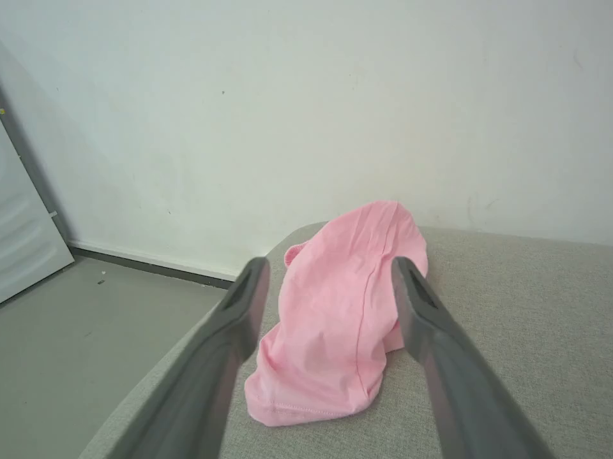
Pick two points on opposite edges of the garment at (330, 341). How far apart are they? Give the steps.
Real size: about 21.4 cm
Edges: (306, 421), (375, 202)
Size in pixels = sqrt((375 - 306)^2 + (421 - 202)^2) = 230 px
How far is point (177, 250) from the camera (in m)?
1.056
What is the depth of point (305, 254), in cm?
31.2
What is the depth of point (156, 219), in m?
1.017
